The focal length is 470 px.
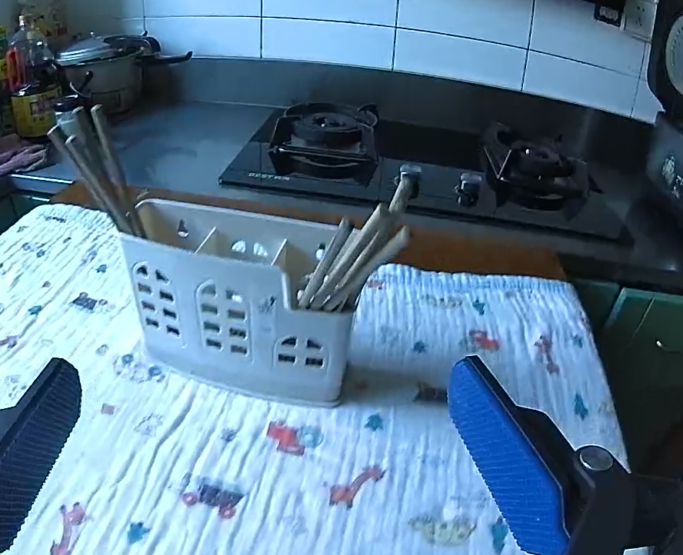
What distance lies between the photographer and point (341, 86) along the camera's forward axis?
107.1cm

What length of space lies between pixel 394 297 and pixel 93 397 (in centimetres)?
32.9

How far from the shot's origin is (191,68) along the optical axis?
1.08m

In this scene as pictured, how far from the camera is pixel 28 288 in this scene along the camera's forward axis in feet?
1.54

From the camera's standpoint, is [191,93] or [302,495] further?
[191,93]

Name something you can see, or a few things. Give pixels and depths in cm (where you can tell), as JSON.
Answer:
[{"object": "pot", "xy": [101, 78]}, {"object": "patterned cloth", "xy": [262, 515], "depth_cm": 30.8}, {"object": "white slotted utensil holder", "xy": [239, 309], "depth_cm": 34.7}, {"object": "black gas hob", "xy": [416, 163]}]

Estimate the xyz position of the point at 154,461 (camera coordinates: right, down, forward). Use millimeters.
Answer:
(-139, 147, 330)

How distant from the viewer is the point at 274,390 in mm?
397

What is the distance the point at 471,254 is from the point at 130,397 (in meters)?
0.46

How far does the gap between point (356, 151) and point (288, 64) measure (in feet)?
1.19

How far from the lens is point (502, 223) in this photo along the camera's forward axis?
0.74 meters

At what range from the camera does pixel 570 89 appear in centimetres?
101.6

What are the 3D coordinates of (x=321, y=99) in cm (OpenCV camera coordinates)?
(-4.1, -42.9, 109.2)

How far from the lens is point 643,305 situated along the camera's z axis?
68.9 centimetres

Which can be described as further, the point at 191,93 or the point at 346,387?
the point at 191,93

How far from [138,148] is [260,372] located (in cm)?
67.1

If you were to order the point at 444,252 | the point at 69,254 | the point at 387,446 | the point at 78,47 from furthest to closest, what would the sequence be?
the point at 78,47 → the point at 444,252 → the point at 69,254 → the point at 387,446

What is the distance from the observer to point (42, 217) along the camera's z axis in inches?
23.31
